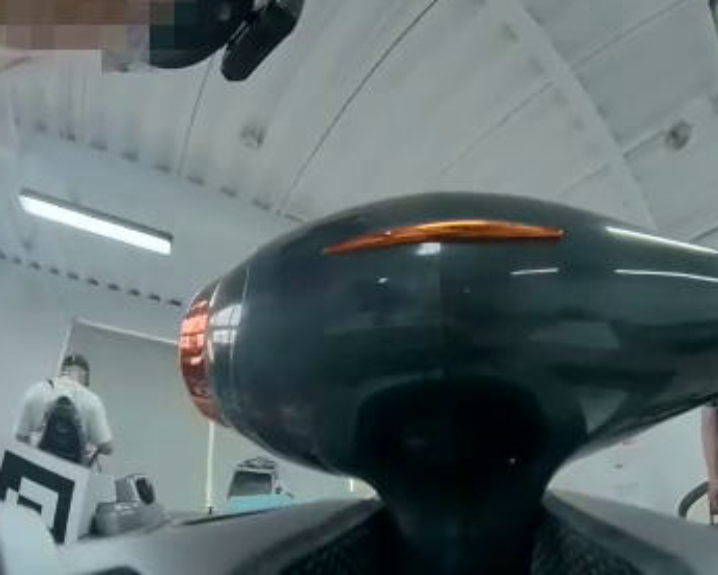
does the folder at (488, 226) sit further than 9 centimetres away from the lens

I'd need a view that shows the folder, and this one doesn't.

